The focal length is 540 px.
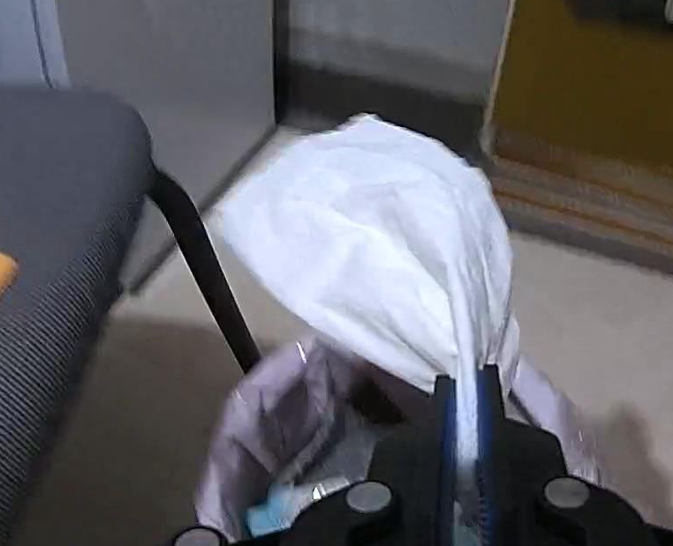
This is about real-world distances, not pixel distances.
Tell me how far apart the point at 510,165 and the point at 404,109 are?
242 mm

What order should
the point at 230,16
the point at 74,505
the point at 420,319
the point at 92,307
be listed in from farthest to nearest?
the point at 230,16 > the point at 74,505 > the point at 92,307 > the point at 420,319

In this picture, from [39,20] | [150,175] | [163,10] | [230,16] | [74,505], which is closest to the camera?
[150,175]

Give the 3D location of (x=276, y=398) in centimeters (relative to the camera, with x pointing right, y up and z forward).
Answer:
(-4.5, -8.9, 38.5)

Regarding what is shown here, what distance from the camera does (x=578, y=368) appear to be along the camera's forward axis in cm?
70.9

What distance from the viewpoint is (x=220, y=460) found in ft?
1.105

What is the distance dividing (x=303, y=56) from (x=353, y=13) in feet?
0.503

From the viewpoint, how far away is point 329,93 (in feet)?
3.629

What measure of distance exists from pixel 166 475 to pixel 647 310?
2.506 feet

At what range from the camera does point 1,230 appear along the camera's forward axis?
8.40 inches

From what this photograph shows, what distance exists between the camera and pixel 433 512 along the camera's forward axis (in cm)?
7.8

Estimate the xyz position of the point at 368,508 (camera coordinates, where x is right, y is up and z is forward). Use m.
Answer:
(0.004, -0.036, 0.078)

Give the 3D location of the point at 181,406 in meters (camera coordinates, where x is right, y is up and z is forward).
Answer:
(-0.209, -0.172, 0.684)

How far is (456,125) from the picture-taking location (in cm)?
104.9

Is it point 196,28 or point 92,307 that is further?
point 196,28

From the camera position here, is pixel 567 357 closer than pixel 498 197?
Yes

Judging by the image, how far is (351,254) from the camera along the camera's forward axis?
16.4 cm

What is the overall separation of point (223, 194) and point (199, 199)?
8.1 centimetres

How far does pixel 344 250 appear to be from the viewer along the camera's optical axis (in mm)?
166

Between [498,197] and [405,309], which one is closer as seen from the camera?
[405,309]

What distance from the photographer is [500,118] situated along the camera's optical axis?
955 millimetres

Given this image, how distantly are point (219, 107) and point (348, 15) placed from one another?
32.0cm

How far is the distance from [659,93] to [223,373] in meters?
0.841
